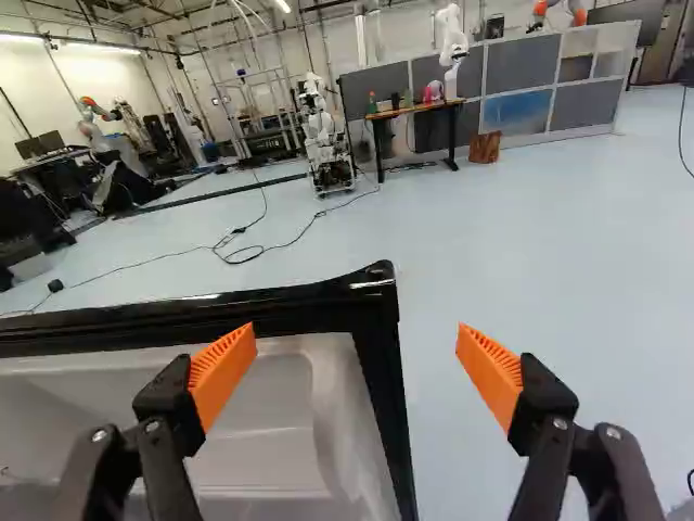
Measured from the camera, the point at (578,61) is two hundred ninety centimetres away.
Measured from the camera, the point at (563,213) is one hundred eighty-seven centimetres away.
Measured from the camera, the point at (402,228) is two hundred six centimetres away.
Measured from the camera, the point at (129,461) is ten centimetres away.
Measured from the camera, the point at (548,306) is one hundred eighteen centimetres away.
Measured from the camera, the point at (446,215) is two hundred thirteen centimetres away.
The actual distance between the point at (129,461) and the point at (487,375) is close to seventeen centimetres.
